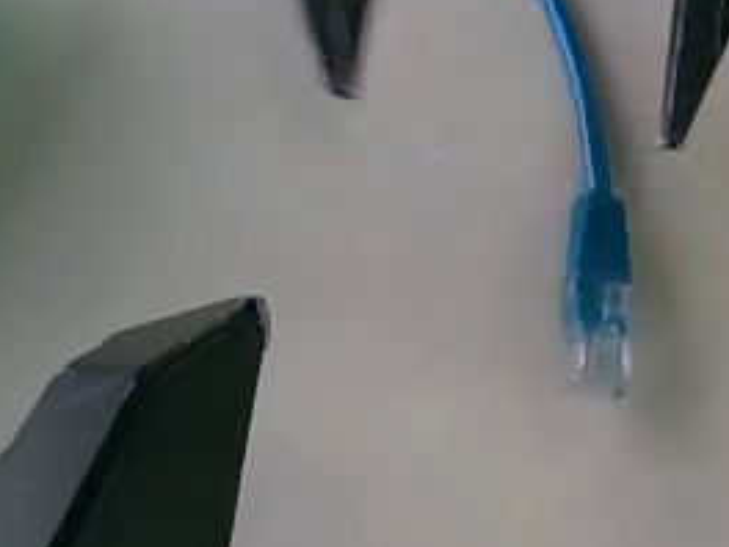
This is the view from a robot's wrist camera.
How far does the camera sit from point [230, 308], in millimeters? 102 mm
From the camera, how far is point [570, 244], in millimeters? 205 mm
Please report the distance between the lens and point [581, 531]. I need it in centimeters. 17.9 cm
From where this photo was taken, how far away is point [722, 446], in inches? 7.2 in
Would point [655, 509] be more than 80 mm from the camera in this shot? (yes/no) Yes
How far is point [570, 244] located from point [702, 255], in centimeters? 2.6 cm
